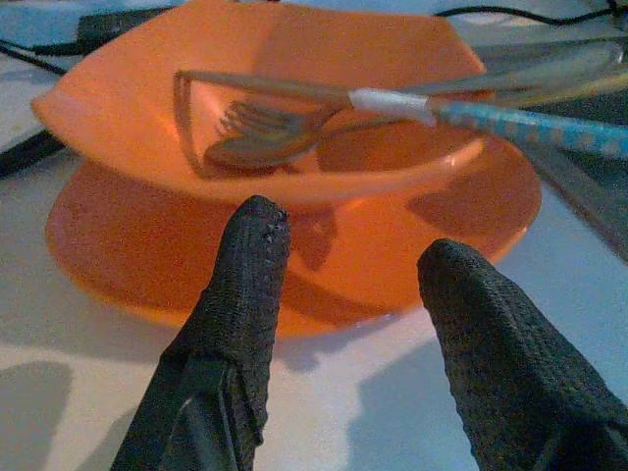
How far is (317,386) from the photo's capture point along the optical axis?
141 millimetres

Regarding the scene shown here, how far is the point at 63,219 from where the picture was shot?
165 mm

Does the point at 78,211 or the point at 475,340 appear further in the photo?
the point at 78,211

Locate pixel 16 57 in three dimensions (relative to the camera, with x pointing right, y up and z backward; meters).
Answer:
(-0.233, 0.141, -0.305)

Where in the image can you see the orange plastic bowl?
[294,183]

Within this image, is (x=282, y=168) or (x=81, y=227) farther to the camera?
(x=282, y=168)

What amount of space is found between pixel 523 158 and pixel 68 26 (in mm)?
348

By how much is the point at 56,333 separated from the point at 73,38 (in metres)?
0.268

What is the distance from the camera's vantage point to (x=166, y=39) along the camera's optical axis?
0.673ft

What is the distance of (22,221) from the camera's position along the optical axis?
0.192 metres

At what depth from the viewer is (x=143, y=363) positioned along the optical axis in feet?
0.481

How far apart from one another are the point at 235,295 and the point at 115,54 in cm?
17.1

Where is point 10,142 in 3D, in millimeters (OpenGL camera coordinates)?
(-186, 59, -238)

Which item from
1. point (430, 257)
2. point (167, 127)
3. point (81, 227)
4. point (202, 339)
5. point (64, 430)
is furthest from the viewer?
point (167, 127)

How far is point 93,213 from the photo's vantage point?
0.169 meters

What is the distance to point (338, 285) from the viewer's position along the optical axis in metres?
0.161

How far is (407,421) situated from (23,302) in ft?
0.520

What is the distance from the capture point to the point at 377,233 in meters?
0.180
